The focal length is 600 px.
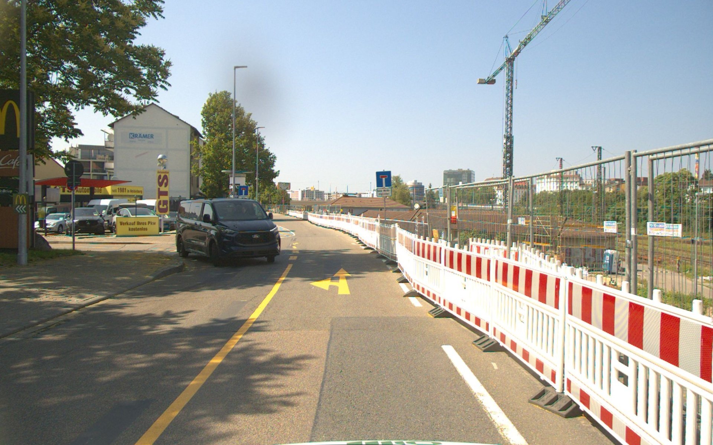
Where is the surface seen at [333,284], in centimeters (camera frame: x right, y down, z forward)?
(-64, 137, 1307)

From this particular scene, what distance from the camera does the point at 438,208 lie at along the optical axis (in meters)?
13.2

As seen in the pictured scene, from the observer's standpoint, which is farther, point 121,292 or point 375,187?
point 375,187

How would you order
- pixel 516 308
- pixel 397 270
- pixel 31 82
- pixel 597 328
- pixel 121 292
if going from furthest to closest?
pixel 31 82, pixel 397 270, pixel 121 292, pixel 516 308, pixel 597 328

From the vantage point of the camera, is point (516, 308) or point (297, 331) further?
point (297, 331)

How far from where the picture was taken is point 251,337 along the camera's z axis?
24.7 ft

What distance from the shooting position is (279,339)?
24.4 feet

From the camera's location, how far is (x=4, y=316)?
29.6 feet

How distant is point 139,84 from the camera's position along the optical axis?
802 inches

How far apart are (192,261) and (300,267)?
180 inches

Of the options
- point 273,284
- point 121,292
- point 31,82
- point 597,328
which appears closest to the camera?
point 597,328

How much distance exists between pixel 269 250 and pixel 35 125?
7311 millimetres

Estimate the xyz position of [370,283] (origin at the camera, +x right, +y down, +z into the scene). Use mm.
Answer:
(171, 1348, 13016)

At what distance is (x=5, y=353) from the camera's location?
693 cm

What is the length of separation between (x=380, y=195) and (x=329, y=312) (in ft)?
46.4

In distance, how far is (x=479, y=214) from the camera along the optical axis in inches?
393

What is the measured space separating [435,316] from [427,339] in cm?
172

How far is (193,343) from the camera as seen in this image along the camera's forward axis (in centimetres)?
737

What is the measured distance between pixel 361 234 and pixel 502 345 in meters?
22.4

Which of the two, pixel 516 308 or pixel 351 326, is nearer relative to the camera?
pixel 516 308

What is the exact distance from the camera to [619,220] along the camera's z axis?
501 cm

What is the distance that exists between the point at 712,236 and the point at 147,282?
40.6 feet

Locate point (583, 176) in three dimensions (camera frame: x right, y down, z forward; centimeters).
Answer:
(209, -38, 566)
